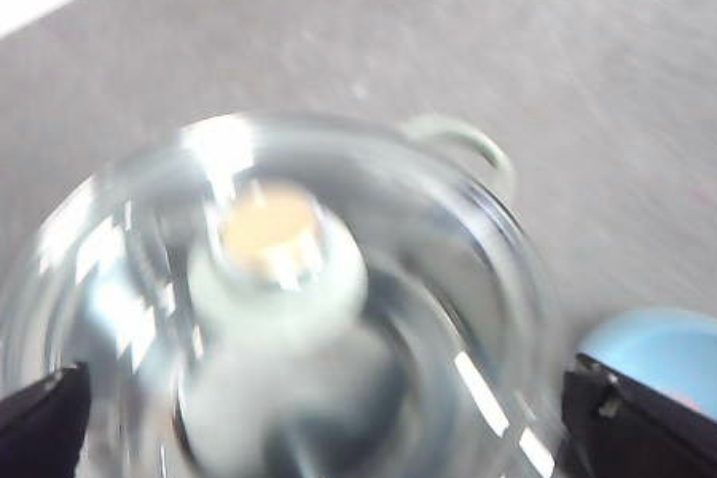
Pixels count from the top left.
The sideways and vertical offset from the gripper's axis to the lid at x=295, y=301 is 1.5 cm to the left and 5.9 cm down.
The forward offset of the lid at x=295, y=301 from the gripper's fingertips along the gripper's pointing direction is 16.3 cm.
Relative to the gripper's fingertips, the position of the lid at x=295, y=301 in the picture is higher.
